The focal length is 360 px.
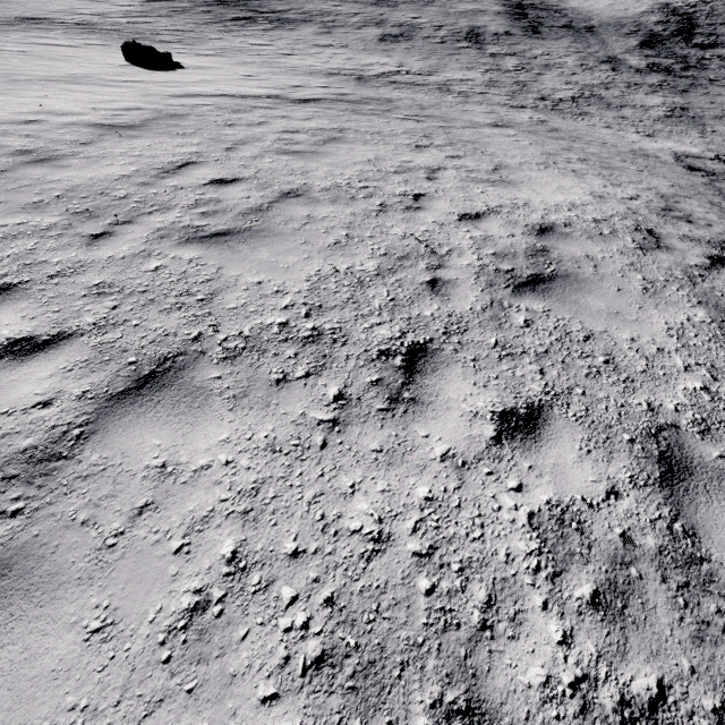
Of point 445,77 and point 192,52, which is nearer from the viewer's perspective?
point 192,52

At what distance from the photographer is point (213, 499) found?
2246 millimetres

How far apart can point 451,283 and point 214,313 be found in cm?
269

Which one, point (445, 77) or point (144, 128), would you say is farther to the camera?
point (445, 77)

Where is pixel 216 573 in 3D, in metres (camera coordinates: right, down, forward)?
(-0.79, 1.14, 1.96)

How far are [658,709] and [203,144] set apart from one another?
964 centimetres

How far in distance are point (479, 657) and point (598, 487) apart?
4.82 feet

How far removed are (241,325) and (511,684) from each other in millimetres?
3173

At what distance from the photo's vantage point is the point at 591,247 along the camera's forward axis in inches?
217

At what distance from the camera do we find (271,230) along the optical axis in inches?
193

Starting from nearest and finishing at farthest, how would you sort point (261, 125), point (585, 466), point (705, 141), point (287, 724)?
point (287, 724) < point (585, 466) < point (261, 125) < point (705, 141)

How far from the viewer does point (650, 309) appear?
4418mm

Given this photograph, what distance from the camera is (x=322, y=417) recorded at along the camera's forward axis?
279 cm

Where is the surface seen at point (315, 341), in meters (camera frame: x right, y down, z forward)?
(-0.44, -0.20, 3.41)

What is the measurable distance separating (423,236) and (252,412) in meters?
3.73

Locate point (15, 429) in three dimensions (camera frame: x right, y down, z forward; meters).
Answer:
(-2.35, 0.46, 2.45)

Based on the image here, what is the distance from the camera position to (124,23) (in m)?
24.6

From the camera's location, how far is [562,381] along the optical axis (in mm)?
3369

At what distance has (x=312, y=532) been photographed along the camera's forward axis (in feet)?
7.09

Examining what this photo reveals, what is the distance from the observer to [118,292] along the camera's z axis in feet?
12.0

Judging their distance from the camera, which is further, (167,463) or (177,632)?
(167,463)

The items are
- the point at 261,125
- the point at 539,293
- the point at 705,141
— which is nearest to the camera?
the point at 539,293

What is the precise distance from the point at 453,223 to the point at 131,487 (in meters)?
5.32
